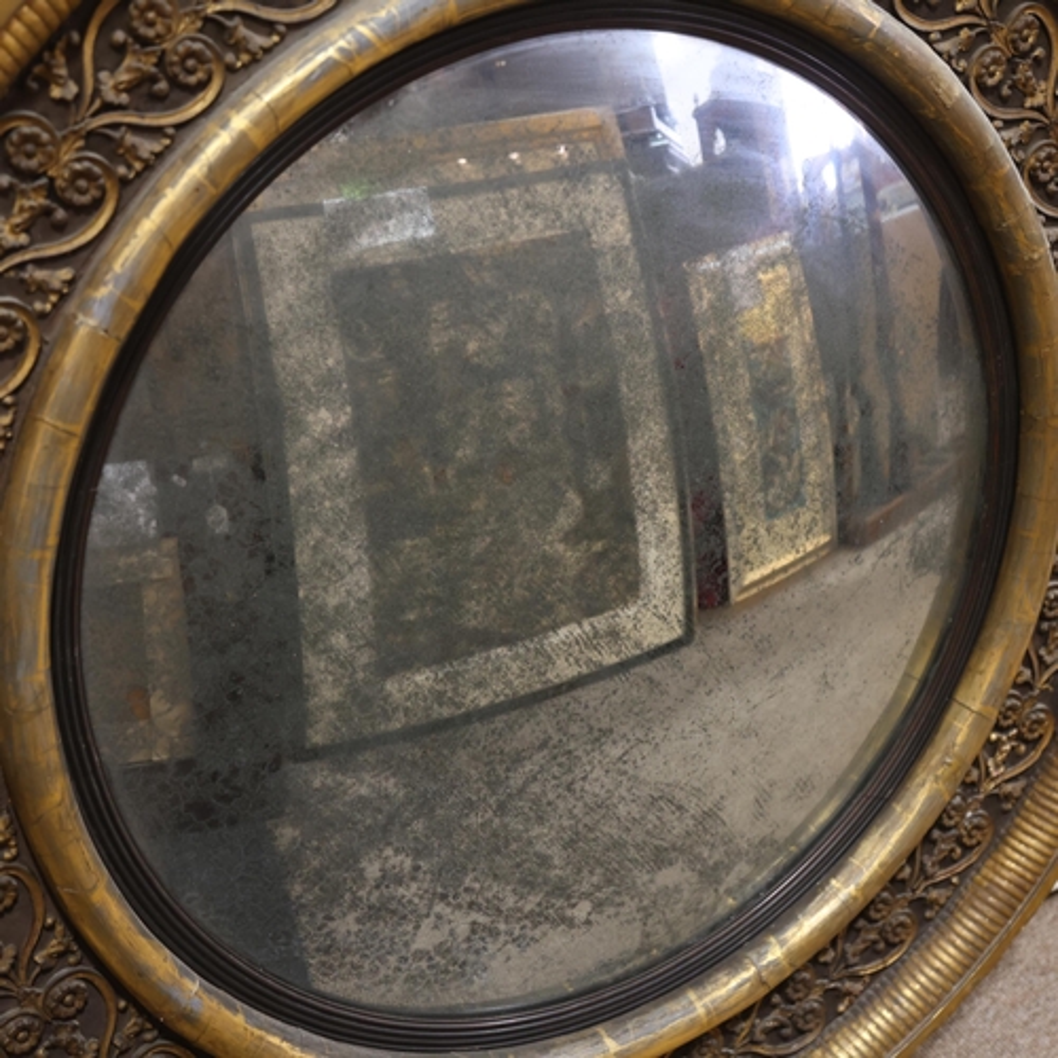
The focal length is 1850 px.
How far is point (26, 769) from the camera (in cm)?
85.7
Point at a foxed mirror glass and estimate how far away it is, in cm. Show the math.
Pixel: (530, 521)
Edge pixels: (250, 961), (817, 89)
Span in the image = √((817 - 250)² + (961 - 89)²) = 1040 px
Real span ≈ 53.0 cm
Depth = focal length · real span / span in the image = 1850 · 53.0 / 1040 = 94.3 cm
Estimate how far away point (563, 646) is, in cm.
95.5
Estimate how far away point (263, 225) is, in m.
0.877
